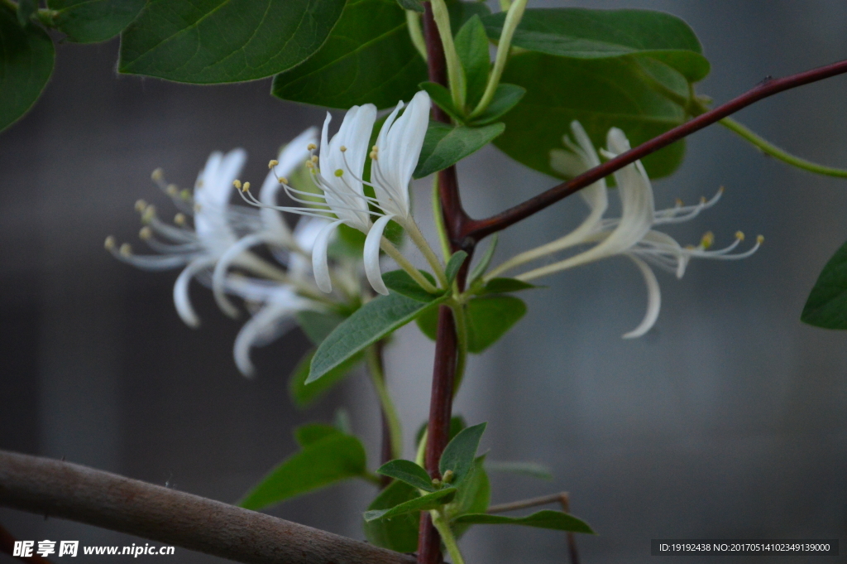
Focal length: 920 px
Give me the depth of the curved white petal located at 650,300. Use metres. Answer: That's 0.154 m.
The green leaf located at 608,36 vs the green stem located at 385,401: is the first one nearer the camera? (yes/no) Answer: yes
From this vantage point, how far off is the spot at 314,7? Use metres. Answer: Roughly 0.120 m from the viewpoint.
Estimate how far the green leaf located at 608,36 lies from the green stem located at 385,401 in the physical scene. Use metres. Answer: Roughly 0.082 m.
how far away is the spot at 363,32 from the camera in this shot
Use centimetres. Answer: Depth: 13.5 cm.
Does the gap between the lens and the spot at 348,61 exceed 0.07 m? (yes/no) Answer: yes
